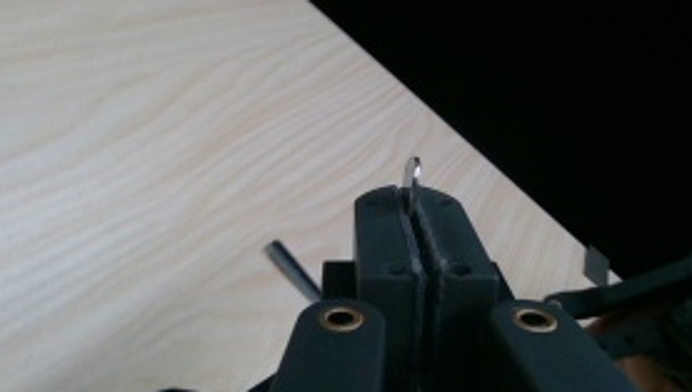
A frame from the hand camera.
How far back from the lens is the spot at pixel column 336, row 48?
435 mm

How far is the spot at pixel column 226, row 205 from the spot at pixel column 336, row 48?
222 mm

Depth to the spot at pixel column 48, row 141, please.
227 mm

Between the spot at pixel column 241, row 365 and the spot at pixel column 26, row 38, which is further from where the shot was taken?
the spot at pixel column 26, row 38

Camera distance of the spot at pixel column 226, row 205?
257 mm

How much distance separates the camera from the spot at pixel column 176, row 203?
241 mm

